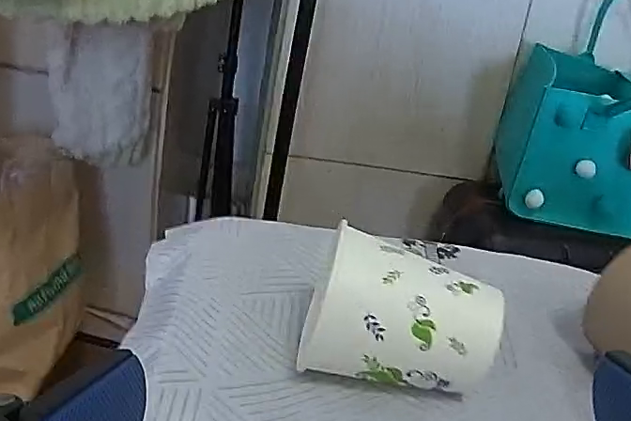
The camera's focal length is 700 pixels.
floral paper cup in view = yes
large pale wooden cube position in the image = not in this picture
